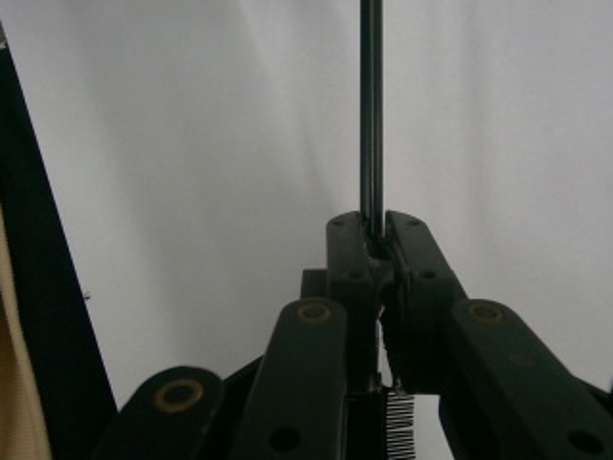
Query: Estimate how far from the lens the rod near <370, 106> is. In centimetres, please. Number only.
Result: 11.0
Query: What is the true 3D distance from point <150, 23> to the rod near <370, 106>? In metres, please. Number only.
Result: 0.124
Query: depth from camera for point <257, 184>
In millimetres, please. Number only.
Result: 176
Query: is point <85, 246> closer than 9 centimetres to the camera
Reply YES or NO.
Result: NO.
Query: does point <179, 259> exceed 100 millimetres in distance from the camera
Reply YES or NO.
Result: YES.
